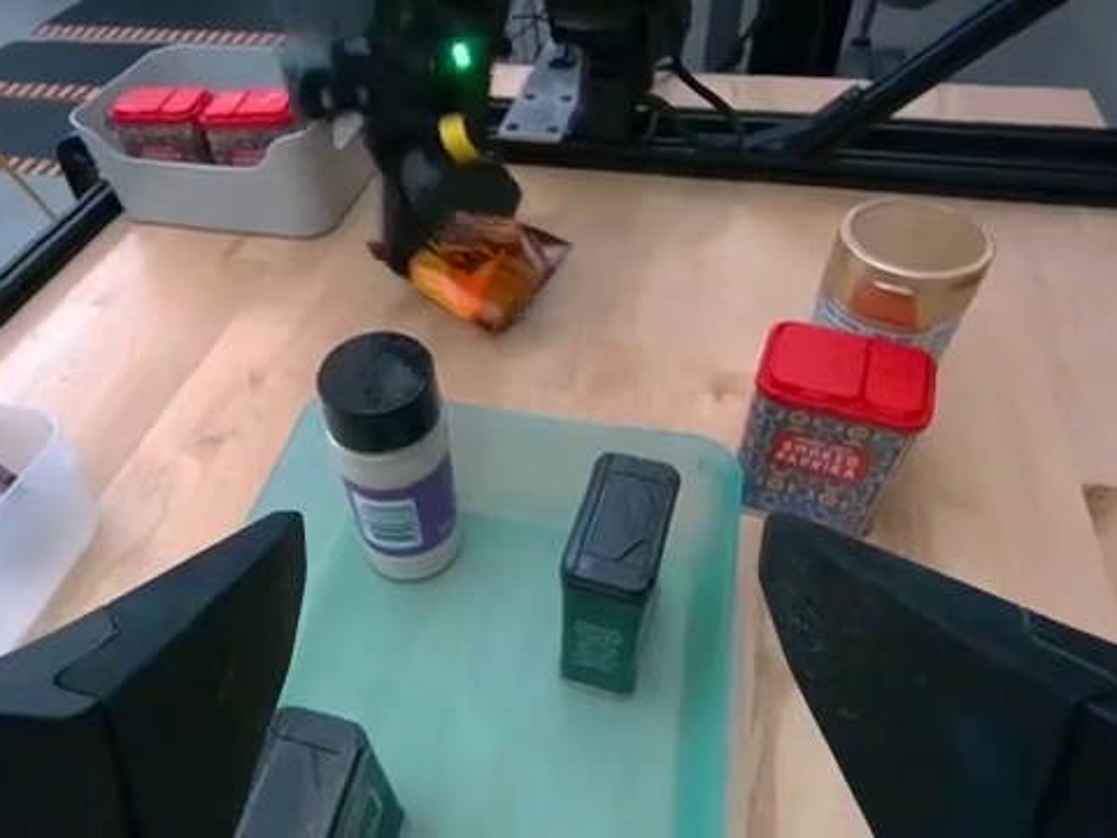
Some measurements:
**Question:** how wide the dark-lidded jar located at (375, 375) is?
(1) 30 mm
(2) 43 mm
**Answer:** 2

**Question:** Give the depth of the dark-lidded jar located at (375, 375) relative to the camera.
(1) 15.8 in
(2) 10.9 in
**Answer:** 2

